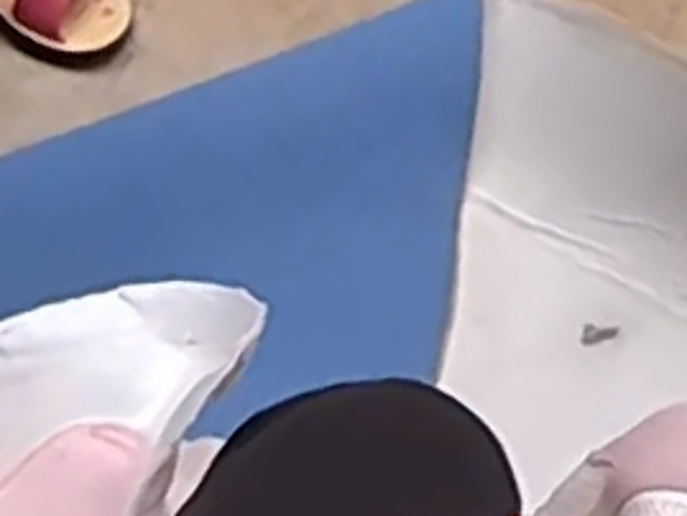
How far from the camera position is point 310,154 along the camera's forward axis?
1.030 meters

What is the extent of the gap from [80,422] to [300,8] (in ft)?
2.001

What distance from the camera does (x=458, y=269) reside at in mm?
1030

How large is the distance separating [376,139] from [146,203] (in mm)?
165

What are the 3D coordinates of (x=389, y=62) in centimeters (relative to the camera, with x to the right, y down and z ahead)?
(3.4, -13.9, 104.5)

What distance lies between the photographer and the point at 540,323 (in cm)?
101.4

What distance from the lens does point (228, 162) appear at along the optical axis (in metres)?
1.027

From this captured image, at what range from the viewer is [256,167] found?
1.028m

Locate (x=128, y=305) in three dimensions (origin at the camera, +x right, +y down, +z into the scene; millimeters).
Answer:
(-94, 21, 659)

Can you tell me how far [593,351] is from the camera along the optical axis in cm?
100.3

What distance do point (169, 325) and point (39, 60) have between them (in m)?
0.527

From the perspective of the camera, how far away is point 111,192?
1015 mm

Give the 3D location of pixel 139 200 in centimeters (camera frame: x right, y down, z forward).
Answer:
(-13.8, -3.9, 101.5)

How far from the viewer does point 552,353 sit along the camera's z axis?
1.006 m

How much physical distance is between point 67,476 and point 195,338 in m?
0.082

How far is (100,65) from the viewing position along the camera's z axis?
113.5cm
